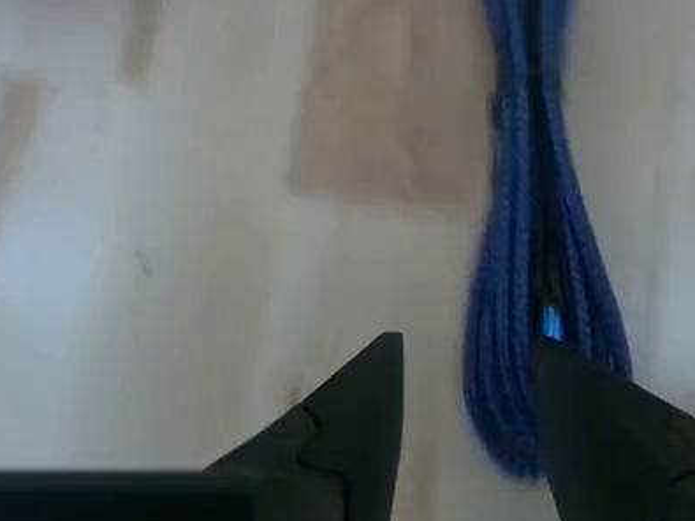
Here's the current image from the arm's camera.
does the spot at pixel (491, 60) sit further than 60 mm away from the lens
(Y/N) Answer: Y
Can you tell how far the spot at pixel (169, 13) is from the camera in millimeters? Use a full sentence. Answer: The spot at pixel (169, 13) lies at roughly 158 mm from the camera.
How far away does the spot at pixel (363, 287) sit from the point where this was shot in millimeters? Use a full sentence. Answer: The estimated depth of the spot at pixel (363, 287) from the camera is 132 mm.
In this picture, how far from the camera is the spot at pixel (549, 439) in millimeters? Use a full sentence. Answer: The spot at pixel (549, 439) is at a depth of 89 mm.
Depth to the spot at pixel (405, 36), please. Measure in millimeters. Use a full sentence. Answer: From where the picture was taken, the spot at pixel (405, 36) is about 139 mm away.
